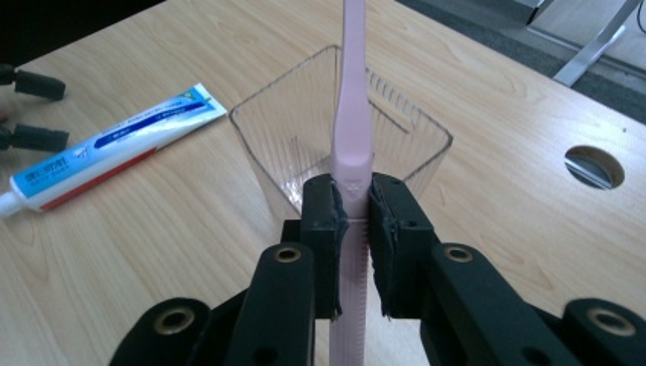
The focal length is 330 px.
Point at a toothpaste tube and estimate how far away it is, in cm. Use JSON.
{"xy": [63, 176], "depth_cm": 28.3}
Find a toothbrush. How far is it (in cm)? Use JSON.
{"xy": [352, 124], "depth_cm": 9.1}
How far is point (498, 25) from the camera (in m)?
1.39
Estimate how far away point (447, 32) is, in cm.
41.6
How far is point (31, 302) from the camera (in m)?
0.26
